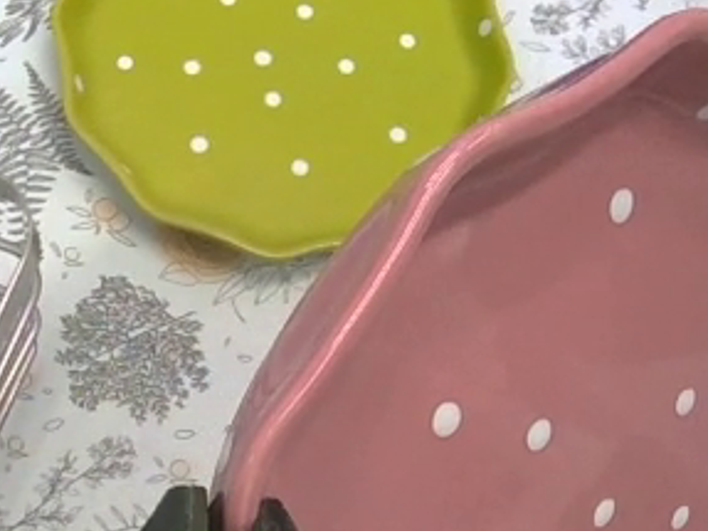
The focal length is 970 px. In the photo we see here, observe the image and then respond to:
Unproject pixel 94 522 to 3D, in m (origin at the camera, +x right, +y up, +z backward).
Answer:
(-0.098, -0.097, -0.352)

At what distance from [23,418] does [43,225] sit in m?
0.082

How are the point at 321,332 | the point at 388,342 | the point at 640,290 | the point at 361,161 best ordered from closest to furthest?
1. the point at 321,332
2. the point at 388,342
3. the point at 640,290
4. the point at 361,161

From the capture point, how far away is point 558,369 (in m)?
0.186

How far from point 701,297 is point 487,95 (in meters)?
0.250

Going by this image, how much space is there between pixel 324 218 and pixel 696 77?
24.1cm

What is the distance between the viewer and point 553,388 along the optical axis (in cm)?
18.6

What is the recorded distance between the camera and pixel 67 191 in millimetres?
402

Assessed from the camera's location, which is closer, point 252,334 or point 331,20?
point 252,334

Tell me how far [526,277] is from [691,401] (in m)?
0.062

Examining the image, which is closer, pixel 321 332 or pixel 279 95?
pixel 321 332

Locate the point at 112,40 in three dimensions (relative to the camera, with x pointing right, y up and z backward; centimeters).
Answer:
(-10.4, 9.6, -42.2)

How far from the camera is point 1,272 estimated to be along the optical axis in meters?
0.384

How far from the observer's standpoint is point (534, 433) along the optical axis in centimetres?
18.5

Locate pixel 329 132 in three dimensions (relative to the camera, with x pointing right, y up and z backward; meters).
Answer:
(-0.012, 0.056, -0.426)

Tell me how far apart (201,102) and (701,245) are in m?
0.263

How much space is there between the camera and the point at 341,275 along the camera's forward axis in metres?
0.142

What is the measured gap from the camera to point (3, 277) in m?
0.383

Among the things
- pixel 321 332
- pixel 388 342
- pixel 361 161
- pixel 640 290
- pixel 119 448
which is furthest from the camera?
pixel 361 161

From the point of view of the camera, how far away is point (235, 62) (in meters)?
0.430

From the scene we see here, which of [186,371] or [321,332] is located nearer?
[321,332]

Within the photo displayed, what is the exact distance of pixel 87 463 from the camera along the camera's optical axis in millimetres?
360

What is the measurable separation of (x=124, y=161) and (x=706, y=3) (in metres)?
0.295
